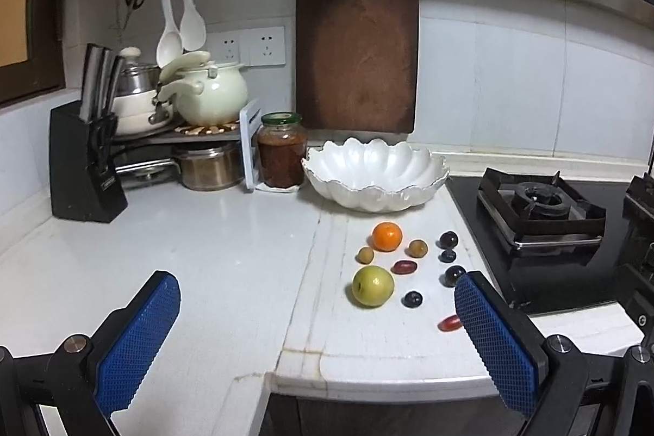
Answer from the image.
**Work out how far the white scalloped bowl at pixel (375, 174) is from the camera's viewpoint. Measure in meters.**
That's 0.736 m.

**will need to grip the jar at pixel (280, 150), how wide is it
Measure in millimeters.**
The jar at pixel (280, 150): about 96 mm.

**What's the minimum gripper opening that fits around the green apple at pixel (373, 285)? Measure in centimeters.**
About 5.1 cm.

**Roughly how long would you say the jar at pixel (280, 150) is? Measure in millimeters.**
160 mm or so.

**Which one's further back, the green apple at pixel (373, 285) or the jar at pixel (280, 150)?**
The jar sits farther back.

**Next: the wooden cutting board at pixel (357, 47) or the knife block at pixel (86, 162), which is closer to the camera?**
The knife block is in front.

